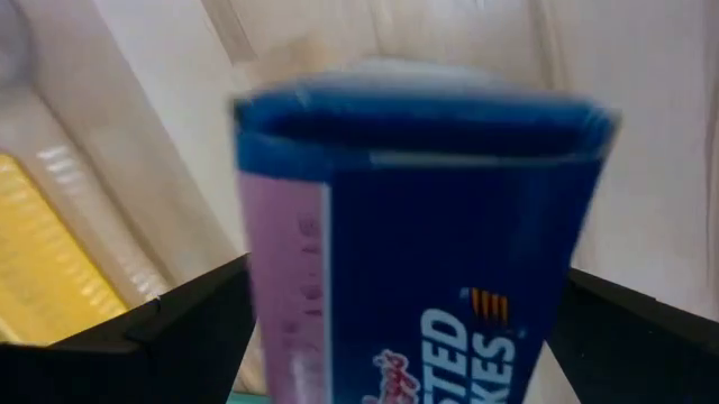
estimated 3D distance, the spot at pixel (188, 208) to the spot at pixel (219, 338) = 12.1 centimetres
farther from camera (the spot at pixel (78, 294) vs the spot at pixel (489, 49)) = the spot at pixel (78, 294)
range the spot at pixel (654, 360) to the spot at pixel (489, 49) = 11.7 centimetres
the spot at pixel (396, 66) to the spot at pixel (29, 287) dist = 19.4 centimetres
lens-to-spot at pixel (654, 360) distance = 6.5 centimetres
camera range to the spot at pixel (29, 287) = 16.8 centimetres
the spot at pixel (188, 208)-the spot at pixel (396, 66) closer to camera = the spot at pixel (396, 66)
camera depth of the spot at pixel (219, 338) = 8.1 centimetres
